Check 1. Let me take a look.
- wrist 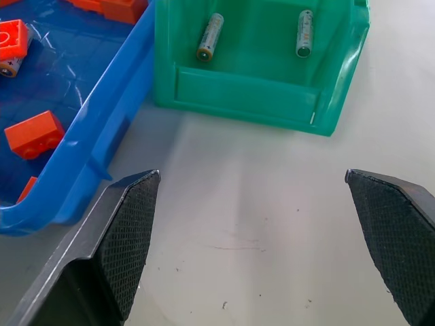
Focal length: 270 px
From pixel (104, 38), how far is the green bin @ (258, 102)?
About 14.8 cm.
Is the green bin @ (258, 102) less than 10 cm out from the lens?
No.
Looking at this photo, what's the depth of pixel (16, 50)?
About 21.2 cm.
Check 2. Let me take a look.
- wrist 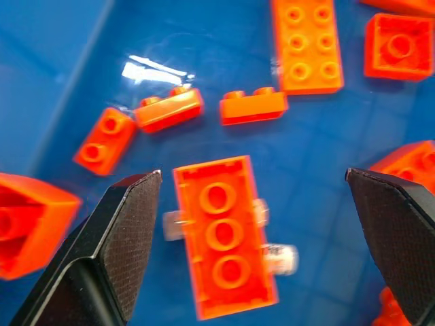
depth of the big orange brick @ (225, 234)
About 11.1 cm.
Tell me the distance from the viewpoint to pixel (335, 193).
About 14.0 cm.
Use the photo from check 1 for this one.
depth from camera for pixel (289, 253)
About 16.4 cm.
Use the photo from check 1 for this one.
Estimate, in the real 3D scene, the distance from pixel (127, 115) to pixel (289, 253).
About 14.0 cm.
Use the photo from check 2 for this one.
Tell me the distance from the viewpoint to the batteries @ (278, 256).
About 12.3 cm.
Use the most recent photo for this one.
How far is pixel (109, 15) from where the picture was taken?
About 14.2 cm.
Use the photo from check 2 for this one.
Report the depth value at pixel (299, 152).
About 14.2 cm.
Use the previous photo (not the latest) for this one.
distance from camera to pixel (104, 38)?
About 23.1 cm.
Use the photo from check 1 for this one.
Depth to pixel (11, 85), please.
About 20.7 cm.
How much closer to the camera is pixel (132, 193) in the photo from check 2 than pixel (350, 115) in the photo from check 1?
13.4 cm.
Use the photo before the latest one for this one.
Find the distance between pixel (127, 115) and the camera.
About 18.6 cm.
